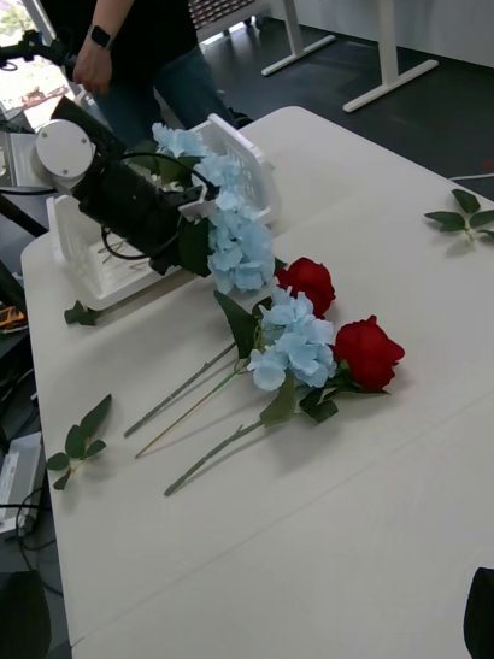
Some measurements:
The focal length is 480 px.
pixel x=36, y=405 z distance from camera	179.9 centimetres
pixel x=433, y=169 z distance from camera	206.2 centimetres
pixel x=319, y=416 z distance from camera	51.1 centimetres
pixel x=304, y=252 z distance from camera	74.8 centimetres
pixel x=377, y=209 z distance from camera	76.3 centimetres
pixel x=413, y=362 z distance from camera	54.7 centimetres
